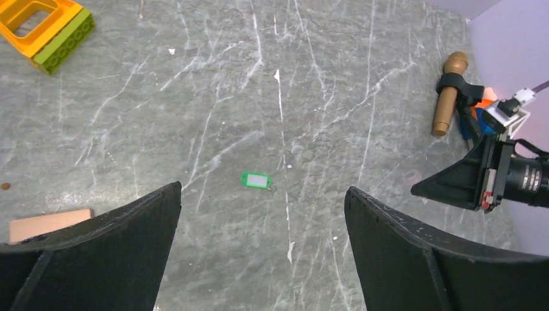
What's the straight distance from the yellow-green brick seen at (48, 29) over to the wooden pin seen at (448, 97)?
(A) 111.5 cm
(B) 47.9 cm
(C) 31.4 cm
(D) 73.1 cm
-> D
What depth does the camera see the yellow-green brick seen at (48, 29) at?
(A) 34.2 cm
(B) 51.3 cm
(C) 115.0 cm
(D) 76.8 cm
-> A
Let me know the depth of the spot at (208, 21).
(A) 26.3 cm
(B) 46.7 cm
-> B
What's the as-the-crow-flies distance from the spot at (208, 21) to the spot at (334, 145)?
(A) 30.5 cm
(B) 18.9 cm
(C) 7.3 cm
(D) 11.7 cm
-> A
